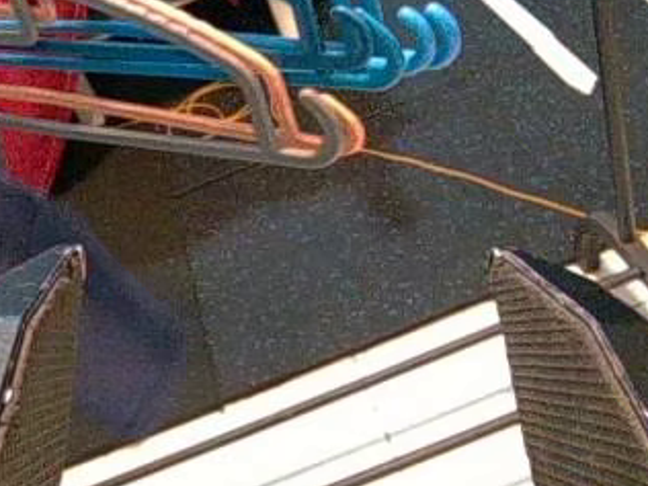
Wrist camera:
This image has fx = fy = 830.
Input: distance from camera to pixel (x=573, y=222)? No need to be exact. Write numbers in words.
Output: one hundred four centimetres
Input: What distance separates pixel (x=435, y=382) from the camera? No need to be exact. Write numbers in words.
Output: ninety-six centimetres
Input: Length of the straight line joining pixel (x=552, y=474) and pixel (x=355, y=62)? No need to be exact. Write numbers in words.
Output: seventeen centimetres
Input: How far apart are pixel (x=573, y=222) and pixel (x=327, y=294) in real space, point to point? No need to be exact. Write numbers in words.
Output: thirty-one centimetres
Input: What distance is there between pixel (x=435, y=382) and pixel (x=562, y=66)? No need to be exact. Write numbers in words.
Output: fifty-five centimetres
